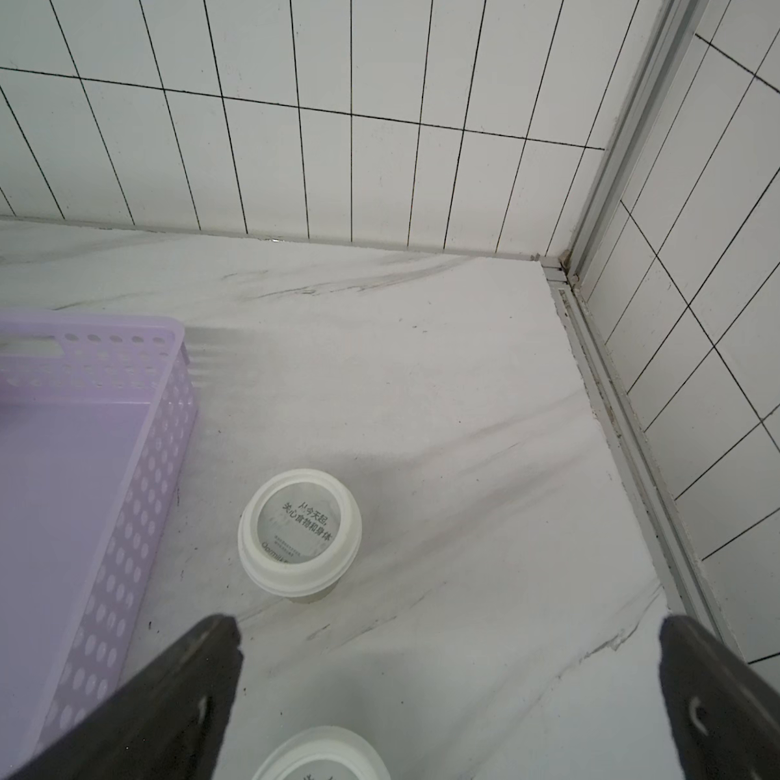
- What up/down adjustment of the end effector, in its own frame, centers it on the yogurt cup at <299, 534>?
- It's 10.6 cm down in the gripper's frame.
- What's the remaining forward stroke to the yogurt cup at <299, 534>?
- 13.9 cm from the fingertips.
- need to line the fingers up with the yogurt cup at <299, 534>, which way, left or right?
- I'm going with left.
